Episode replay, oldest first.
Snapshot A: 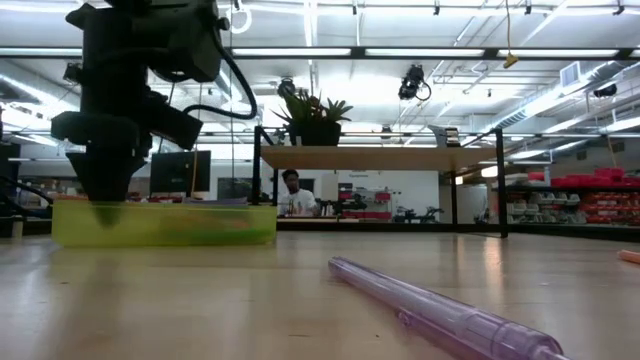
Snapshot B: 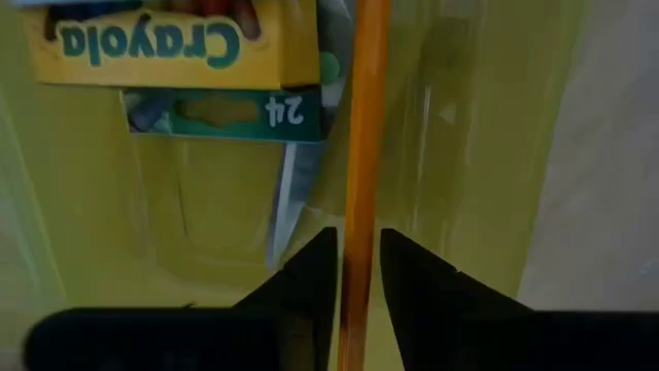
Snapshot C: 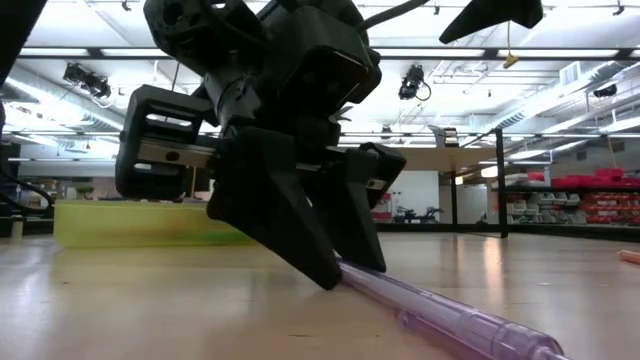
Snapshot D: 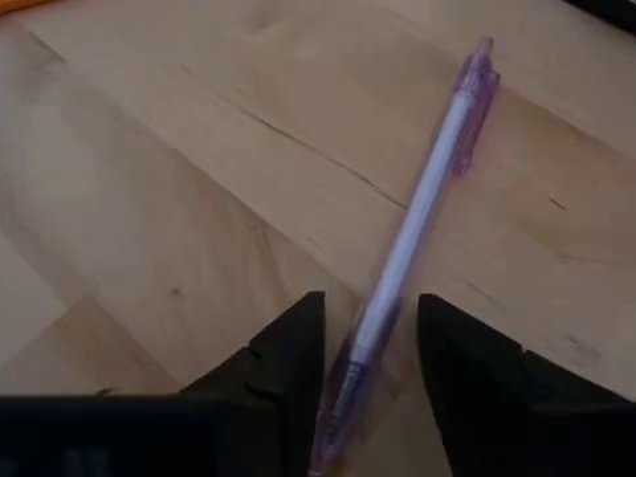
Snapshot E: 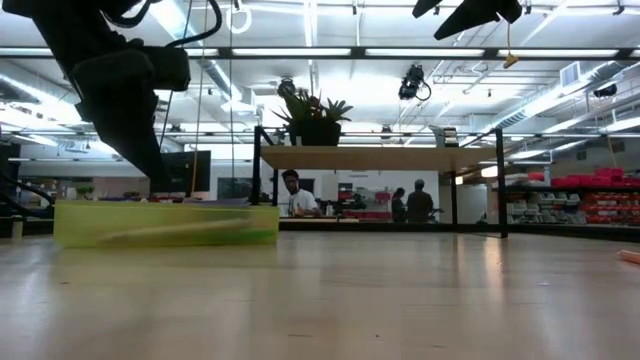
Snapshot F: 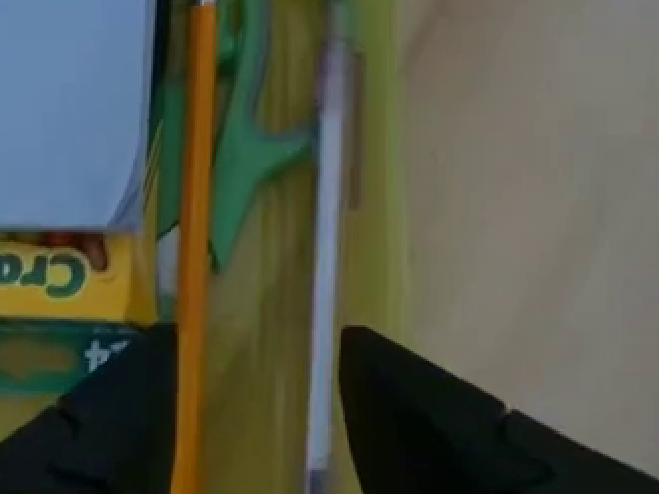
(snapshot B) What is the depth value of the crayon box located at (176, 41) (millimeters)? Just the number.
82

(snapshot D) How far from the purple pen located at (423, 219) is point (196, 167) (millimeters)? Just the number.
68

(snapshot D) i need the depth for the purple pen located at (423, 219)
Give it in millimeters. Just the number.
117

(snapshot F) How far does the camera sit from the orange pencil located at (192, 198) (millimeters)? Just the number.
171

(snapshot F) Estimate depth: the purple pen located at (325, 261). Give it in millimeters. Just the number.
182

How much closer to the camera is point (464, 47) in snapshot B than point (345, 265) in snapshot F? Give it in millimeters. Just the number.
88

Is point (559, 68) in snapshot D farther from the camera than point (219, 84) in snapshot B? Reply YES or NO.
YES

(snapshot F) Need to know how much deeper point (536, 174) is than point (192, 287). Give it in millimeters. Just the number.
47

